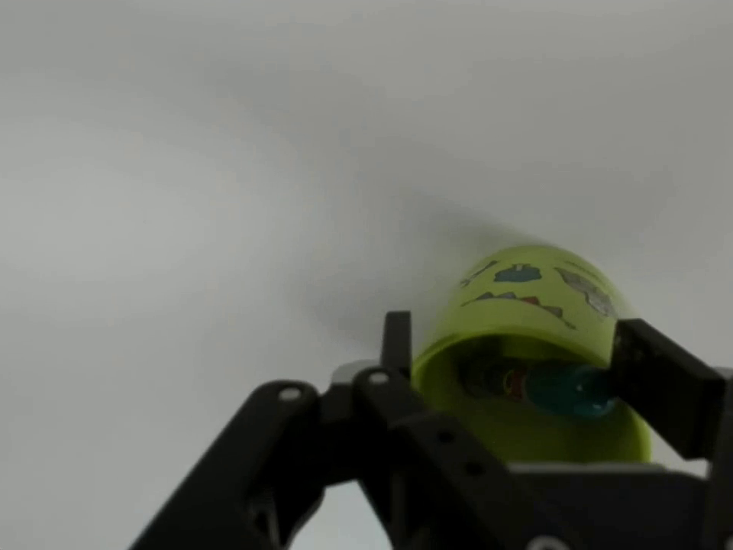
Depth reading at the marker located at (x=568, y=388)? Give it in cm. The marker located at (x=568, y=388) sits about 16.4 centimetres away.
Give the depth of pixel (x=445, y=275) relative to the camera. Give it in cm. The depth is 27.1 centimetres.
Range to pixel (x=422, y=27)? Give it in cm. Pixel (x=422, y=27) sits about 23.7 centimetres away.
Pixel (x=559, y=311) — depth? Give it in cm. The depth is 17.4 centimetres.
